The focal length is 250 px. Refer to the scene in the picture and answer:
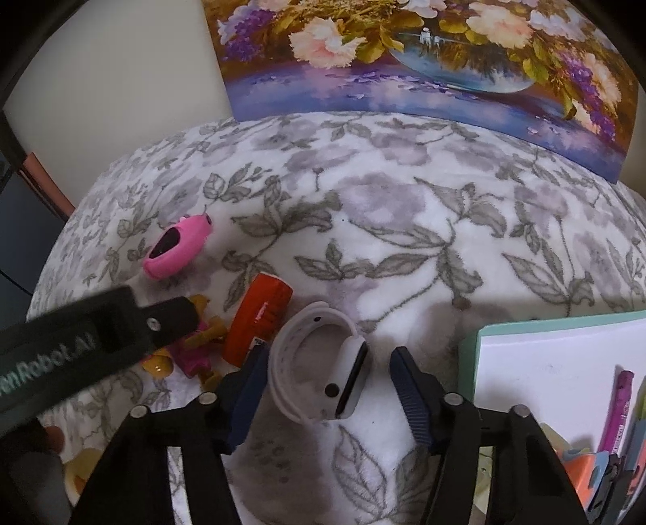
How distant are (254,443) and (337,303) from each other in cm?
9.4

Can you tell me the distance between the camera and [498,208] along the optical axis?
0.150 m

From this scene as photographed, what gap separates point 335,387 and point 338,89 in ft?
0.995

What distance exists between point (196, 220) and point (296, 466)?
191mm

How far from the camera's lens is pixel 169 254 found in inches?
5.87

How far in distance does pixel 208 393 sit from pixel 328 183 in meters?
0.169

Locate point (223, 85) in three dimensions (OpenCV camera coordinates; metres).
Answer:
(-0.172, -0.327, 0.283)

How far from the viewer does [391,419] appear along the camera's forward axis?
0.108 metres

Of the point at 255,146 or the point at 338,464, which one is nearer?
the point at 338,464

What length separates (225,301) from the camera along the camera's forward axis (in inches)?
6.10

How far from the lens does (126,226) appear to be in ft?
0.754

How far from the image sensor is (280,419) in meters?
0.117

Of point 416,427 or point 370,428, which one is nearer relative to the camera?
point 416,427

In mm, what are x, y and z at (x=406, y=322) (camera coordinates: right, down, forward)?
(43, 21, 129)

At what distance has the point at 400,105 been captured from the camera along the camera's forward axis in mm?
224

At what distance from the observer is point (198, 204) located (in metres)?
0.210

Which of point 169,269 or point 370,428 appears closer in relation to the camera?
point 370,428
